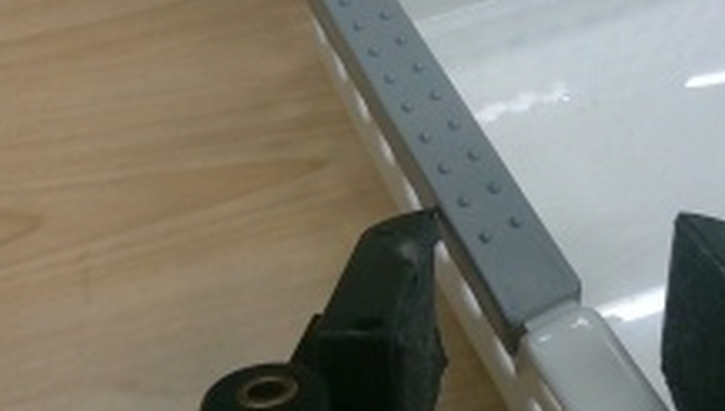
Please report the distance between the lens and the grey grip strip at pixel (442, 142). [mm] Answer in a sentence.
From where the picture was taken, the grey grip strip at pixel (442, 142) is about 117 millimeters away.
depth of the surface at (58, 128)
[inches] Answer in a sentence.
The distance from the camera to the surface at (58, 128) is 8.4 inches.
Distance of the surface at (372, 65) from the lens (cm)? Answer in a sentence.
The distance from the camera to the surface at (372, 65) is 13.5 centimeters.
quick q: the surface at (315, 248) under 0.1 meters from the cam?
no
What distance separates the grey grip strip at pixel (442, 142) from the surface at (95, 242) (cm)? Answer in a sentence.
The distance separating the grey grip strip at pixel (442, 142) and the surface at (95, 242) is roughly 11.0 centimeters.
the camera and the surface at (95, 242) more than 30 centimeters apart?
no
